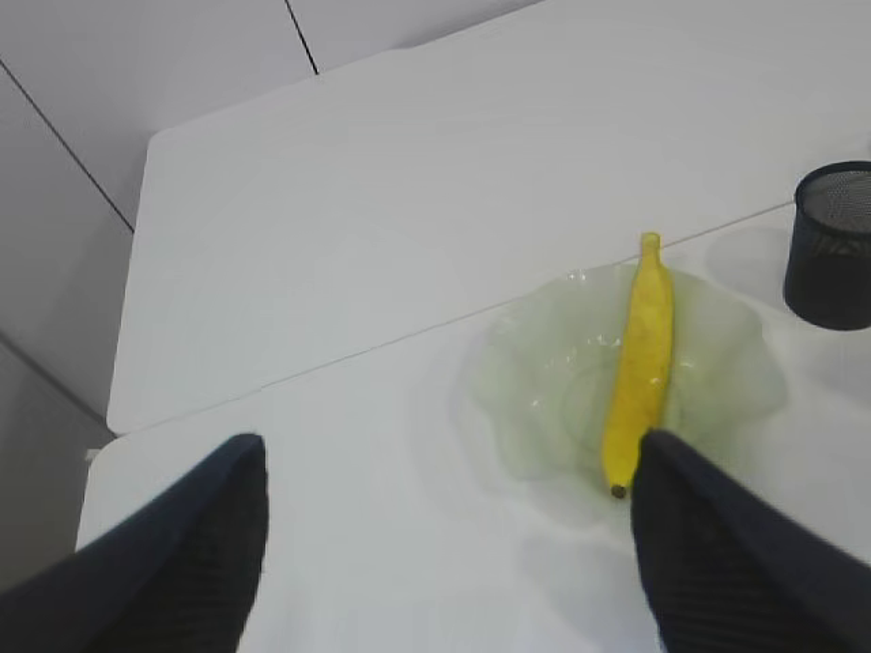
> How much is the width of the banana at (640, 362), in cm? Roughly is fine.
About 4 cm.
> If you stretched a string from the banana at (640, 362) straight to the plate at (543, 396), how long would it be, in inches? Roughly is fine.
About 3 in.
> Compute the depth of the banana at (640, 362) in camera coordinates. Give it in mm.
About 515 mm.
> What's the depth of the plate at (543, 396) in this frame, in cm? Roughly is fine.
About 55 cm.
